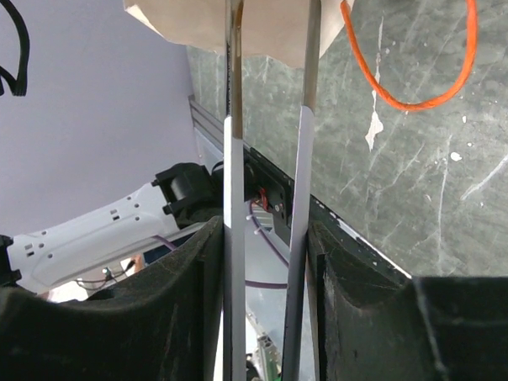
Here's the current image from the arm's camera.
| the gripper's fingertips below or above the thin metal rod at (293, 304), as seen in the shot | above |
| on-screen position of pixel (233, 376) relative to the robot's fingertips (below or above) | below |
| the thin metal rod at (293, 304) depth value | 11.7 centimeters |
